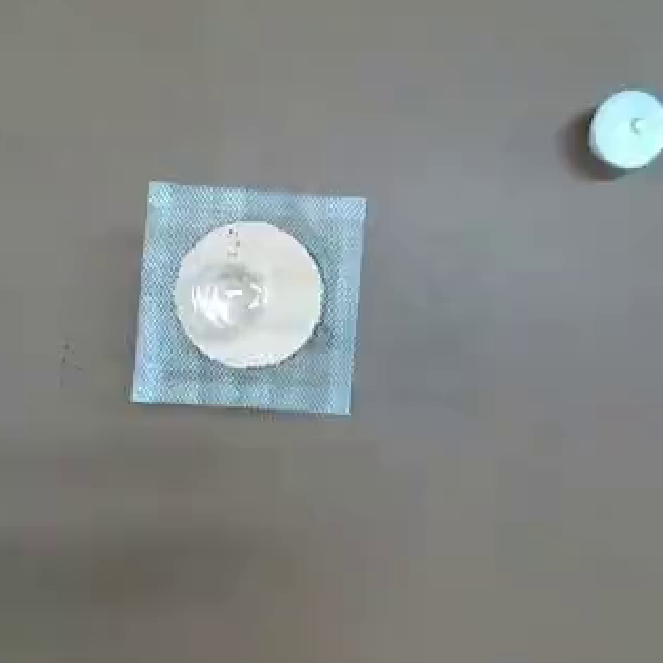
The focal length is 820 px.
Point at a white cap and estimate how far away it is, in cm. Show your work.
Location: (626, 135)
Edge pixels: (629, 91), (629, 169)
Span in the image = 169 - 91 = 78 px
Physical span ≈ 5.1 cm
Distance from the camera = focal length · physical span / span in the image = 820 · 5.1 / 78 = 53.6 cm
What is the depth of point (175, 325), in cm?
46.7
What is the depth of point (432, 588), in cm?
60.8
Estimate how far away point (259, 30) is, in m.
0.58
